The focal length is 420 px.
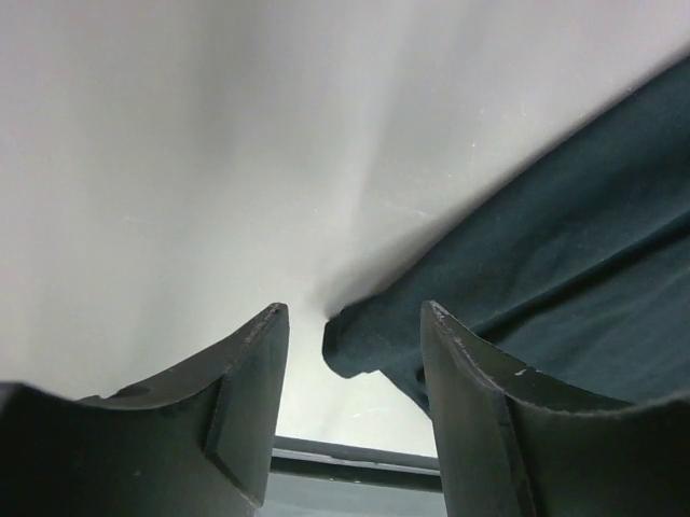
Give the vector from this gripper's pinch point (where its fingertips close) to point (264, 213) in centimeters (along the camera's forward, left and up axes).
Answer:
(5.9, 4.3, 4.2)

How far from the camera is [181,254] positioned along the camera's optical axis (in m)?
0.216

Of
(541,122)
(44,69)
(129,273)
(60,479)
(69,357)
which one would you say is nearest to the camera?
(60,479)

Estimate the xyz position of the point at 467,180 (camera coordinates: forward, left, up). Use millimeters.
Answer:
(206, -57, 39)

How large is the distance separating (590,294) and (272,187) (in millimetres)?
182

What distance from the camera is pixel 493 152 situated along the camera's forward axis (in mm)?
200

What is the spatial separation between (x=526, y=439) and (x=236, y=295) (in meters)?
0.195

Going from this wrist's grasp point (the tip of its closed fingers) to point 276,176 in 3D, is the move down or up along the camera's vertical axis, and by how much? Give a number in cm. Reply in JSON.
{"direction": "up", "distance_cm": 5.8}

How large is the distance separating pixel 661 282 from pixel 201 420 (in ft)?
0.861

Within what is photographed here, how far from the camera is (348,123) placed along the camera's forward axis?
188mm

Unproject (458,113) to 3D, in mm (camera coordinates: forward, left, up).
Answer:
(189, -49, 66)

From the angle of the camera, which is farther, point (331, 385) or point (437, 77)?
point (331, 385)

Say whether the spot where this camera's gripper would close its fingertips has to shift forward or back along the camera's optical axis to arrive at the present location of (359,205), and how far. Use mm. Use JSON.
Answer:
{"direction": "forward", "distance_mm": 60}

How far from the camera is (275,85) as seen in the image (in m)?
0.178

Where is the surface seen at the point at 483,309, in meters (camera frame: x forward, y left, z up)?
(0.215, -0.068, -0.026)

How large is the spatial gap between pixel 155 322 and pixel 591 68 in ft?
0.830

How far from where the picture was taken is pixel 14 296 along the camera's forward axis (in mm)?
221

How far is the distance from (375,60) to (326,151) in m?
0.044

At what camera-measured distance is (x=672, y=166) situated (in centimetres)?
19.4

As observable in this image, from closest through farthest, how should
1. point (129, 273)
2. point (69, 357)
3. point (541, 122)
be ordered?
1. point (541, 122)
2. point (129, 273)
3. point (69, 357)

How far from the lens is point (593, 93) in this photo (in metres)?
0.189

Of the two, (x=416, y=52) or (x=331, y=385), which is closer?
(x=416, y=52)

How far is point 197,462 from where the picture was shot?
0.067 m

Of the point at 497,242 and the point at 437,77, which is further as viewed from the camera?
the point at 497,242

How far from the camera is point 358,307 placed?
225 mm

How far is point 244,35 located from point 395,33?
6.1 cm

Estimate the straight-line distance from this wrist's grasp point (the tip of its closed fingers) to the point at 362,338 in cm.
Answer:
6.5
